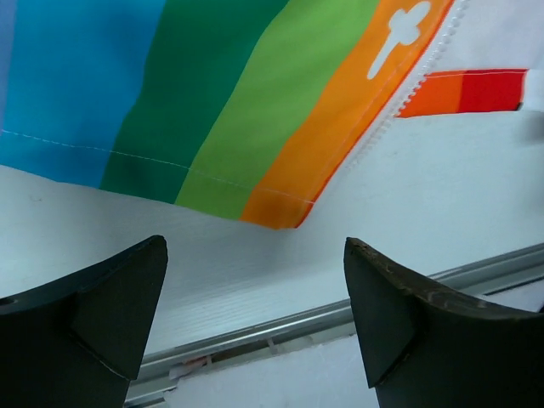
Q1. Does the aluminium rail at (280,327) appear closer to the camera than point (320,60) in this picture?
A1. no

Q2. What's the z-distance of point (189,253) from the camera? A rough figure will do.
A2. about 19 cm

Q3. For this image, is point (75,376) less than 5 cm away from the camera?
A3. no

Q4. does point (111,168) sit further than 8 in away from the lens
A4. no

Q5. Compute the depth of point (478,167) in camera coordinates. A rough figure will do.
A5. about 21 cm

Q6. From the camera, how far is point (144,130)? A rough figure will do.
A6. about 14 cm

